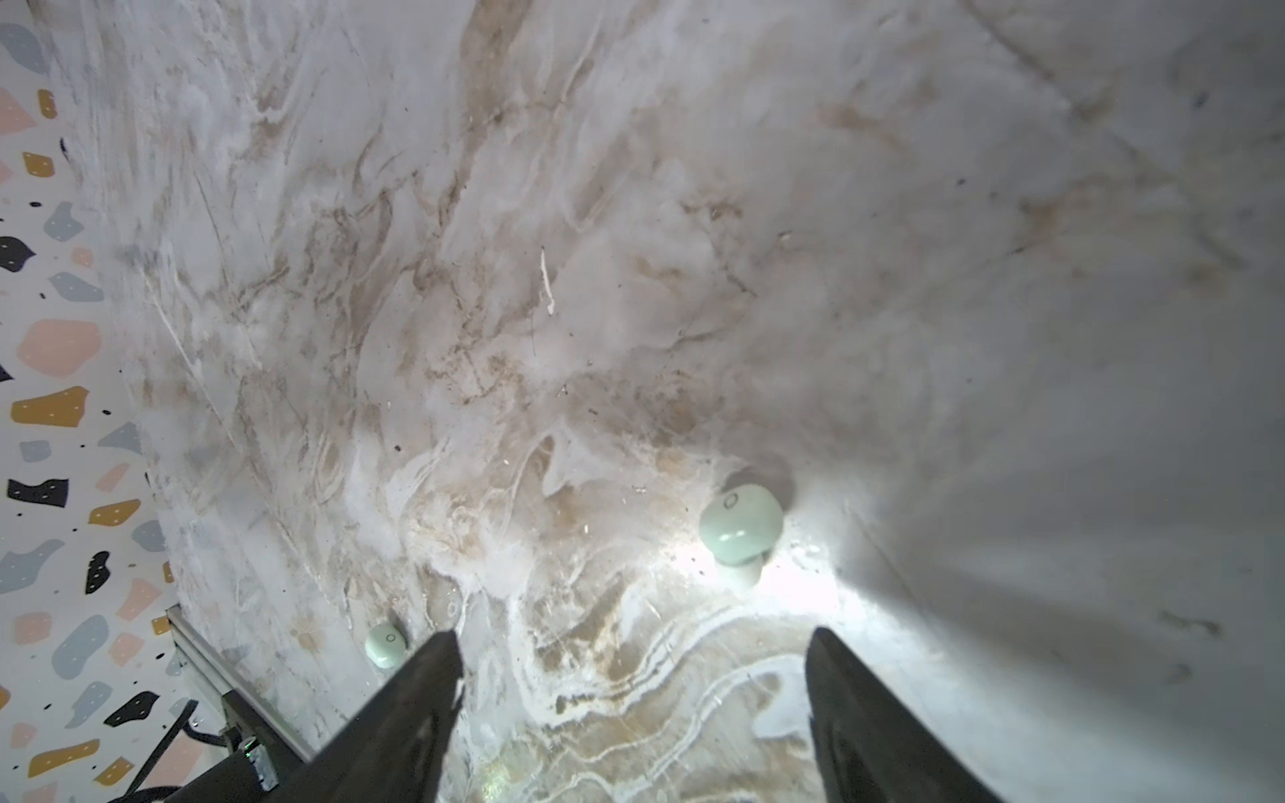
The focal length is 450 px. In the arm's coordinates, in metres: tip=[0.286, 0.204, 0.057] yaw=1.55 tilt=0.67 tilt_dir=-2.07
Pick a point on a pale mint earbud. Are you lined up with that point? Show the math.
Pale mint earbud: at (743, 520)
Going straight down, the gripper lands at: (711, 563)
Error right in the picture ≈ 0.012 m
Error up in the picture ≈ 0.017 m
Picture right, in the arm's axes = (cos(yaw), sin(yaw)) = (cos(1.55), sin(1.55)) = (0.021, 1.000)
Picture up, in the arm's axes = (-sin(yaw), cos(yaw)) = (-1.000, 0.021)
Move = error right × picture right + error up × picture up = 0.012 × (0.021, 1.000) + 0.017 × (-1.000, 0.021) = (-0.017, 0.012) m
Goal = tip + move = (0.286, 0.204) + (-0.017, 0.012) = (0.269, 0.216) m
Distance to move = √((-0.017)² + 0.012²) = 0.021 m
Lined up (within 0.02 m)? 0.021 ≥ 0.02, so no
